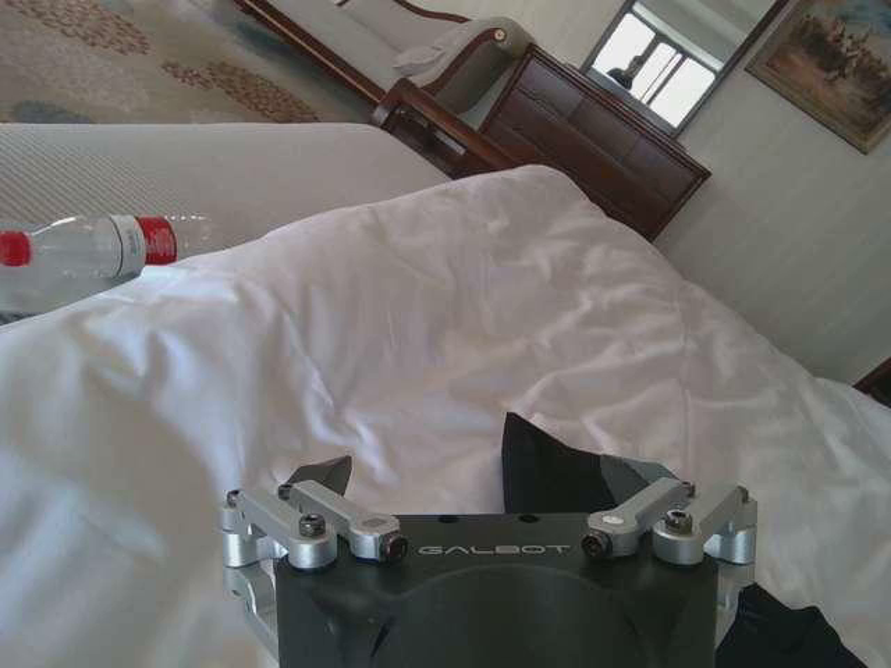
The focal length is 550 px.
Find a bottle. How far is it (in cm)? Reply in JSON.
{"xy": [81, 247], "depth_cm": 53.0}
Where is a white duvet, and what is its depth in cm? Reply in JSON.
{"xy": [379, 333], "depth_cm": 43.6}
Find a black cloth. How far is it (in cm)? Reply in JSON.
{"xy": [552, 476], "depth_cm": 43.6}
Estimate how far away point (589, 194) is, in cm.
298.5
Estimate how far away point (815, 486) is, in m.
0.780
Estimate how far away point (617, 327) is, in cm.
83.0
